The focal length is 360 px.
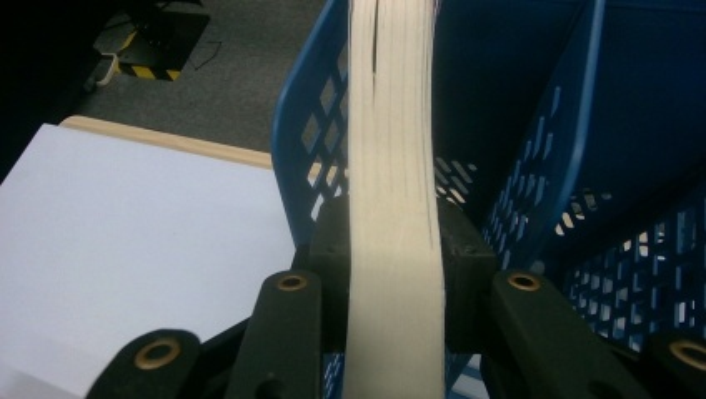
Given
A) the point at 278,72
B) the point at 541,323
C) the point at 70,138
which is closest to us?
the point at 541,323

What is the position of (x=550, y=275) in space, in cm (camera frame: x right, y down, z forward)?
(18.2, 6.9, 33.1)

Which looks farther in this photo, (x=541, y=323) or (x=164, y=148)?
(x=164, y=148)

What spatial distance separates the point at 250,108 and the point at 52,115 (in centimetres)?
71.8

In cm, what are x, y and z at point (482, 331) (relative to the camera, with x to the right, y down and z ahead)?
(2.7, 2.8, 7.6)

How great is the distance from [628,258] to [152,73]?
168.0cm

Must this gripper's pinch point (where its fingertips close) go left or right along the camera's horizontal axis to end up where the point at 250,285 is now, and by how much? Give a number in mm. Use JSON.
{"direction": "left", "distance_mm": 114}

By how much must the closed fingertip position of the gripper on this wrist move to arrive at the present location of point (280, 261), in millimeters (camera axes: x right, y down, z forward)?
(-84, 59, 267)

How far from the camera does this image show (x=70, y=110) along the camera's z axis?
143.4 cm

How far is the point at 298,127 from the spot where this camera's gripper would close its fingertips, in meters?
0.042

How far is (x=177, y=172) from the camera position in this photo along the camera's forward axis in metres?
0.444

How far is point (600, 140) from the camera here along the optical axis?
18.1cm

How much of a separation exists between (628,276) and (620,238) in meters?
0.029

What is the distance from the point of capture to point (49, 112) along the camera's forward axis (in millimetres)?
1285

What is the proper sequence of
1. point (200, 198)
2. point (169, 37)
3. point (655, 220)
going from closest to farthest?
point (655, 220), point (200, 198), point (169, 37)

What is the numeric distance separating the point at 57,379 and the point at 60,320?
2.39 inches

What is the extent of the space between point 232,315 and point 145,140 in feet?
0.928

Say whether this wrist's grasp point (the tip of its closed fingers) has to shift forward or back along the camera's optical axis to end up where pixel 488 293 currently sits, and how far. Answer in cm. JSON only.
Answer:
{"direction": "back", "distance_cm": 3.7}

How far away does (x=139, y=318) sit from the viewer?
0.378m

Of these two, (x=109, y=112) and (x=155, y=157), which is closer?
(x=155, y=157)

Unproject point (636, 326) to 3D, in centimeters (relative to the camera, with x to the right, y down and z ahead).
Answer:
(15.1, 6.8, 19.1)

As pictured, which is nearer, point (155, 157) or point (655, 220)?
point (655, 220)

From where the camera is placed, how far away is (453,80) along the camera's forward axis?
0.179 m

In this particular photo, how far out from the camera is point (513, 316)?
0.062 meters

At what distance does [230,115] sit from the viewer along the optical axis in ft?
4.288

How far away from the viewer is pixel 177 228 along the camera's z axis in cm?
41.4

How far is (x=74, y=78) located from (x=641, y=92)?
1762 millimetres
